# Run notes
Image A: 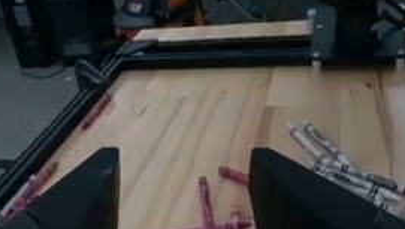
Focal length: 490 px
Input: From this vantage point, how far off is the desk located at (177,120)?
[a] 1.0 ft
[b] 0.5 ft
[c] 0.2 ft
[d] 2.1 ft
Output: d
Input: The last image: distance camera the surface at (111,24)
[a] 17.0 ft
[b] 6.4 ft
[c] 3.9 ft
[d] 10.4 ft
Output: d
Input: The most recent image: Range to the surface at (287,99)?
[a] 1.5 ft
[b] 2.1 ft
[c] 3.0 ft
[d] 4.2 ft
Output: b
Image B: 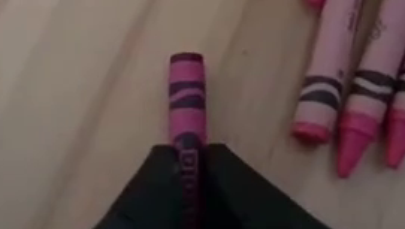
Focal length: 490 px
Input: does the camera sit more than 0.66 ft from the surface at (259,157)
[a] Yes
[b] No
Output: b
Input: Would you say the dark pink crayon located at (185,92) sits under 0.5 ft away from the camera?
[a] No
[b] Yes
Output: b
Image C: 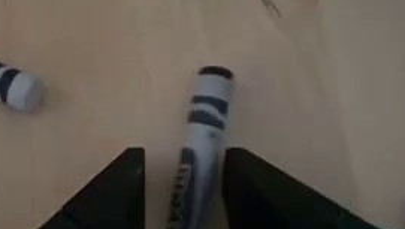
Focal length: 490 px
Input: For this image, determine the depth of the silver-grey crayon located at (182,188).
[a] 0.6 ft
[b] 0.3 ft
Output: b
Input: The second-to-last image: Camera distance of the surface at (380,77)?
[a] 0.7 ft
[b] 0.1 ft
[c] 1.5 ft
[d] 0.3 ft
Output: d
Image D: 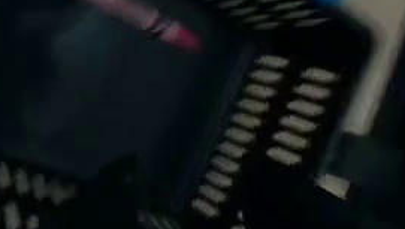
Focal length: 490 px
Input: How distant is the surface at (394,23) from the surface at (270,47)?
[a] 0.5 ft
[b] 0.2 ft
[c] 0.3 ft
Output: c
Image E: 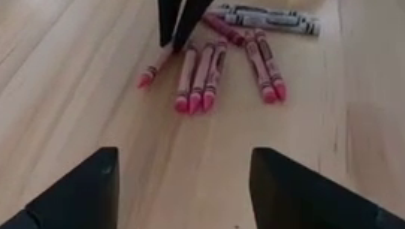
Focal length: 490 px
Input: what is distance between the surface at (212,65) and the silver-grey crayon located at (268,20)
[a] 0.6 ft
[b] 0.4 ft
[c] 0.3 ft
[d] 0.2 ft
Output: c
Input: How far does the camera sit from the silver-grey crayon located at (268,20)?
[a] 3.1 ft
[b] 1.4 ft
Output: b
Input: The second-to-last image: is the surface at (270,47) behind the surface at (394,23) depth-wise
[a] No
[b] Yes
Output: a
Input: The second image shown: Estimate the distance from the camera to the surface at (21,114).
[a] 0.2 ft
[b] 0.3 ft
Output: b
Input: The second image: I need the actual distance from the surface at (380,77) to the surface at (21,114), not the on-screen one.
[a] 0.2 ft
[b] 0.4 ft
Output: a
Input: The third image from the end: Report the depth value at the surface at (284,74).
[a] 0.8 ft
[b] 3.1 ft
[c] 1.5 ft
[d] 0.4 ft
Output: d
